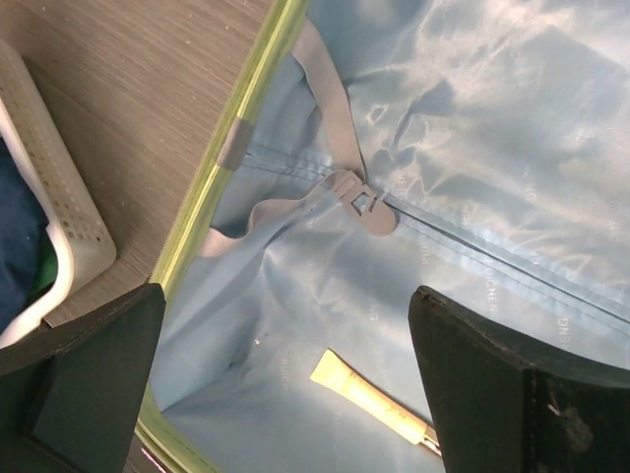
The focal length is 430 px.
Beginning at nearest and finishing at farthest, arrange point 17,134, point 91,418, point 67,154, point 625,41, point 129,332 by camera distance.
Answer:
point 91,418 < point 129,332 < point 625,41 < point 17,134 < point 67,154

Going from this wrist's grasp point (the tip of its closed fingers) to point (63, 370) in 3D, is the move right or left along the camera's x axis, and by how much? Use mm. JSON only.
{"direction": "left", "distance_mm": 39}

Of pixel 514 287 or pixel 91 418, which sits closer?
pixel 91 418

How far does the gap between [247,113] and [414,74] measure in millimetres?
146

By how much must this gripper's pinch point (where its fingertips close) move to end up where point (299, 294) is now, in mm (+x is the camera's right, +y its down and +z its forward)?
(-1, 28, 203)

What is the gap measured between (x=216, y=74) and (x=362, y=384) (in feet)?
1.000

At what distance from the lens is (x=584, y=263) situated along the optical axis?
30.0cm

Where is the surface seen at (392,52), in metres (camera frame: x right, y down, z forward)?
(0.059, -0.141, 0.332)

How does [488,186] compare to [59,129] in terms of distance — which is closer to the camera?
[488,186]

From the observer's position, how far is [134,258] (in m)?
0.426

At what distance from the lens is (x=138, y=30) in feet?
1.366

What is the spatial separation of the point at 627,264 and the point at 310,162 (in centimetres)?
23.1

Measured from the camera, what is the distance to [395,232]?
0.342 metres

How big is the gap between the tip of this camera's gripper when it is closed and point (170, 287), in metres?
0.156

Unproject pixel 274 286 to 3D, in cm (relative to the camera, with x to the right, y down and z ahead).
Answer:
(-3.5, 4.2, 35.8)

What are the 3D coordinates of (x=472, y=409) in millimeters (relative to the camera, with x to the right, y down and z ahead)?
(36, 40, 100)

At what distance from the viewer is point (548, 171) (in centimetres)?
30.1

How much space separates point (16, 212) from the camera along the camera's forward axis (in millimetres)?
308

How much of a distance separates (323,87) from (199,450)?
0.272 meters

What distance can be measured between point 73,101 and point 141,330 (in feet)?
1.366

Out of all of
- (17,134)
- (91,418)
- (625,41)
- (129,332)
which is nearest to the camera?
(91,418)

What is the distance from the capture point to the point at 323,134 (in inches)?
13.34

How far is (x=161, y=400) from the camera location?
1.001ft

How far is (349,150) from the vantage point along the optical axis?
1.105 feet

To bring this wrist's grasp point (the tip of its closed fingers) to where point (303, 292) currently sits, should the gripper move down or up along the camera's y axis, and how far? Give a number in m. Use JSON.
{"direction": "down", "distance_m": 0.026}

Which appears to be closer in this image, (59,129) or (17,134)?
(17,134)

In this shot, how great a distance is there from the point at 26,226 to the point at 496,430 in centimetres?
33.9
